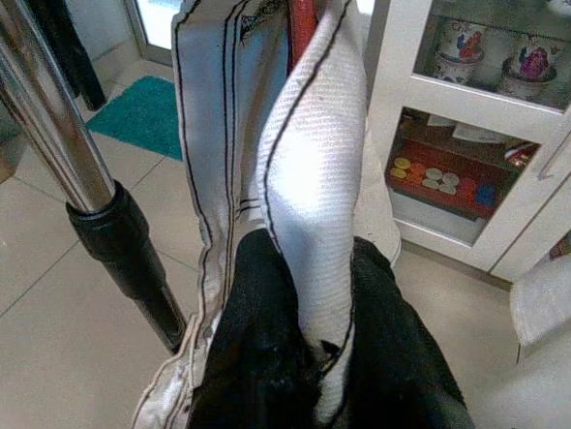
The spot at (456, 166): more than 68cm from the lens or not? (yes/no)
Yes
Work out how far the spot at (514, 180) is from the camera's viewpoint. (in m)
0.776m
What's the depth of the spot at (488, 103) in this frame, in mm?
626mm
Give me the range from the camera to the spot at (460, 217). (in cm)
93.2cm
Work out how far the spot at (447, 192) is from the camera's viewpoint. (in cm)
91.0cm
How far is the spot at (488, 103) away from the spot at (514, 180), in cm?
22.8cm
